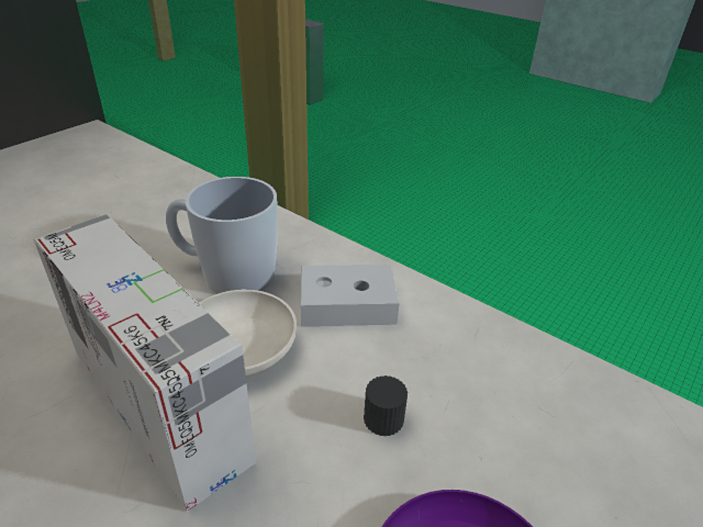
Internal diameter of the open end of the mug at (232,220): 72 mm
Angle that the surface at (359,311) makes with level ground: 90 deg
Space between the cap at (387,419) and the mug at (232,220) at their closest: 158 mm
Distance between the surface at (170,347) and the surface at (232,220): 172 mm
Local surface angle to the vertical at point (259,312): 53 deg
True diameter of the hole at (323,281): 14 mm
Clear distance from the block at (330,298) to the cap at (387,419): 85 mm
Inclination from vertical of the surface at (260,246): 3 deg
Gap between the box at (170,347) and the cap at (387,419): 81 mm
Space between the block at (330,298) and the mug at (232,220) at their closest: 26 mm
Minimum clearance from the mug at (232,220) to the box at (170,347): 66 mm
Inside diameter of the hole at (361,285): 14 mm
